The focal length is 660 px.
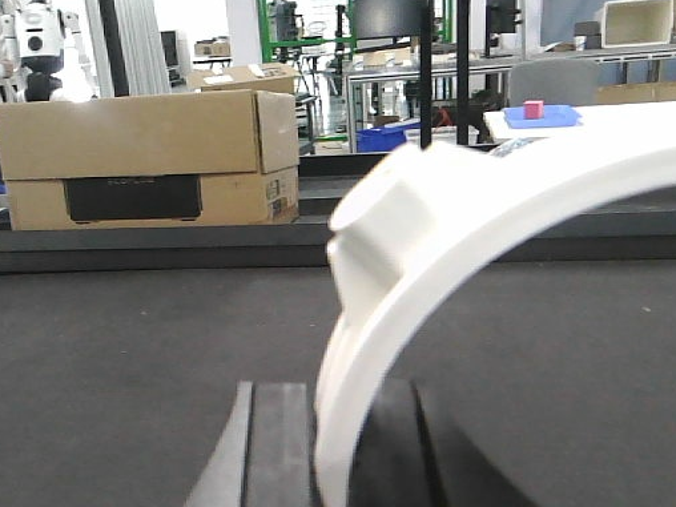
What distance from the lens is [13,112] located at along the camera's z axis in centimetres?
106.1

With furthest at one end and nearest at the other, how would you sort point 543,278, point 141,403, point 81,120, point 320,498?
point 81,120
point 543,278
point 141,403
point 320,498

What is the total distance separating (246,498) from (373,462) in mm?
18

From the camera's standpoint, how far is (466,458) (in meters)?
0.089

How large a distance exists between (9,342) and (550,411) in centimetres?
70.5

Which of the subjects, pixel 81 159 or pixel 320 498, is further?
pixel 81 159

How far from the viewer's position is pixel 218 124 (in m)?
1.033

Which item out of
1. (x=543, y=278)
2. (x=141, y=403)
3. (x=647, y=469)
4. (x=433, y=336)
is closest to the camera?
(x=647, y=469)

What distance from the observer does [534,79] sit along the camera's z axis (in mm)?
2901

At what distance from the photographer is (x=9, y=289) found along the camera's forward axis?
1.091 metres

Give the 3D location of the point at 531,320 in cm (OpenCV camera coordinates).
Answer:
(24.5, 8.5, 84.1)

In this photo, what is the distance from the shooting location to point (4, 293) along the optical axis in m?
1.080

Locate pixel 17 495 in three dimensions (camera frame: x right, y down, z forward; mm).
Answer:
(-295, 224, 610)

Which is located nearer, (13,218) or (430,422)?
(430,422)

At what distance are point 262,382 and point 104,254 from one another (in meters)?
0.493

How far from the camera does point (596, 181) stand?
0.254ft

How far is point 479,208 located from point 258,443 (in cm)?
4.4

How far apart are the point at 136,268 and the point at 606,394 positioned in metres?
0.763

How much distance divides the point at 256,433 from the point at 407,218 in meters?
0.038

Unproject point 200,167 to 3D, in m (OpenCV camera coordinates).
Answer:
(-0.222, -0.140, 1.058)

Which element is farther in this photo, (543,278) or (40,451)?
(543,278)

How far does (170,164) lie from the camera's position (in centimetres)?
106.3

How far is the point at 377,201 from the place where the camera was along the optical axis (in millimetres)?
86
